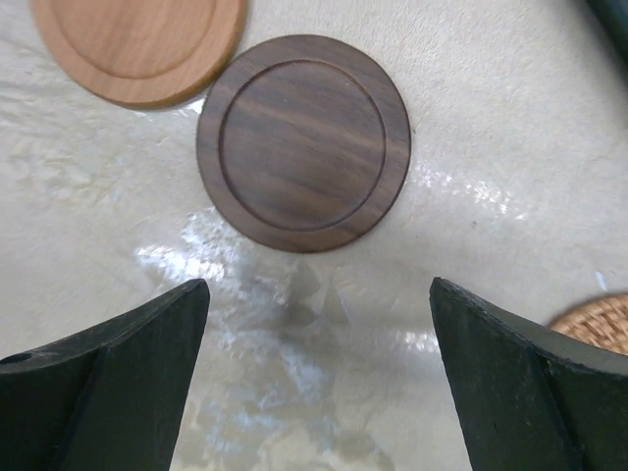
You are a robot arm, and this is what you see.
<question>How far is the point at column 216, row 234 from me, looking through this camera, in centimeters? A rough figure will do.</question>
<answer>17</answer>
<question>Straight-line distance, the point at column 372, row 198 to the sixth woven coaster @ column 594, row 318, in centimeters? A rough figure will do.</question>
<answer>11</answer>
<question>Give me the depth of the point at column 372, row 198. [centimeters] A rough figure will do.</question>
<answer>16</answer>
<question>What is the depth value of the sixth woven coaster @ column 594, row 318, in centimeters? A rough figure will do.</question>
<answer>16</answer>
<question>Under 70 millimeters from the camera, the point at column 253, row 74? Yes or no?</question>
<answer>no</answer>
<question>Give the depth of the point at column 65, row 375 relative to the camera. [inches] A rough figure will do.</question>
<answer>3</answer>
